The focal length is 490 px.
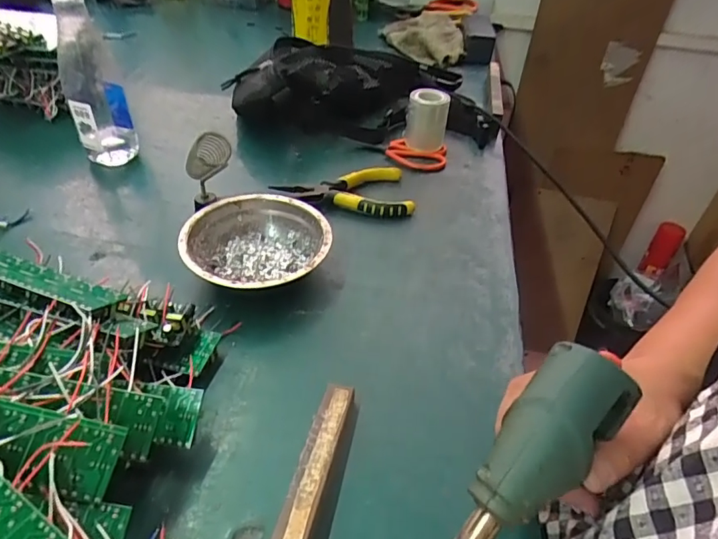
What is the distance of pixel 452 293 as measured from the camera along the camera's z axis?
0.444 meters

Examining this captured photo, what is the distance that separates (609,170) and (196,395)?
38.61 inches

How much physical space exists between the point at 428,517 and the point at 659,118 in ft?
3.267

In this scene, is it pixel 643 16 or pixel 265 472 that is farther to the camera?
pixel 643 16

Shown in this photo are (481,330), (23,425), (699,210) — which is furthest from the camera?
(699,210)

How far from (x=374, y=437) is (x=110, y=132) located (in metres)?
0.475

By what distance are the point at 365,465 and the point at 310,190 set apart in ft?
0.969

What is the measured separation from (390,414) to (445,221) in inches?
9.08

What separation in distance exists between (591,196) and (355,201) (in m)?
0.739

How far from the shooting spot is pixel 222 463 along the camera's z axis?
31.9 centimetres

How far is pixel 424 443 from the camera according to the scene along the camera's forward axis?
0.342 meters

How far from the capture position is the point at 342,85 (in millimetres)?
614

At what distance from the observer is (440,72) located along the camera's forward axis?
0.690 meters

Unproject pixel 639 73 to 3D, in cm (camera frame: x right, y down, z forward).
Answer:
(52.8, -36.9, 92.4)

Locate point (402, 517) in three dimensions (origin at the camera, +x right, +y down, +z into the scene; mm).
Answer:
(26, 150, 298)

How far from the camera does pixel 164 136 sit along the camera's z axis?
64.2 centimetres

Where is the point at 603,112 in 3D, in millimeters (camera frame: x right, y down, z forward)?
(482, -309, 968)

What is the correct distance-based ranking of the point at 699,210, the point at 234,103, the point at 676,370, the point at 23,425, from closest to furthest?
the point at 23,425
the point at 676,370
the point at 234,103
the point at 699,210

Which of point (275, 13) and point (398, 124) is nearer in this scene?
point (398, 124)

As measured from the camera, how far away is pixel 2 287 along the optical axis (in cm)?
31.8

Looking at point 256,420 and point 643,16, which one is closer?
point 256,420

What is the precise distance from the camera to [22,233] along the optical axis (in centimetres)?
46.9

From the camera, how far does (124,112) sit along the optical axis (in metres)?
0.571
